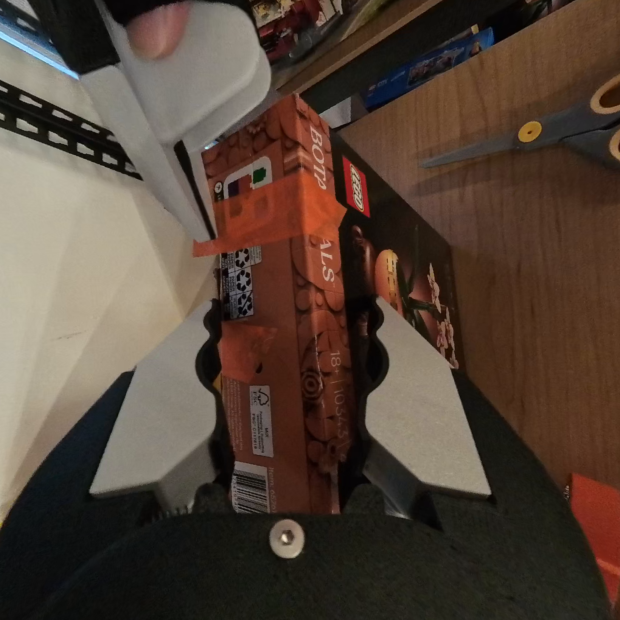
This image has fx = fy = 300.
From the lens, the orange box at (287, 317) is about 119 mm away.
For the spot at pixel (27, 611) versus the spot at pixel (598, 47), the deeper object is the spot at pixel (598, 47).
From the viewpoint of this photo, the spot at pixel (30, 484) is 58 mm away.
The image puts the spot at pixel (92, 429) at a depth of 69 mm.
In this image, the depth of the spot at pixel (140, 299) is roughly 474 mm.
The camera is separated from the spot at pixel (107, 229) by 444 mm.
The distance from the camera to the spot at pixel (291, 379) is 116 mm.
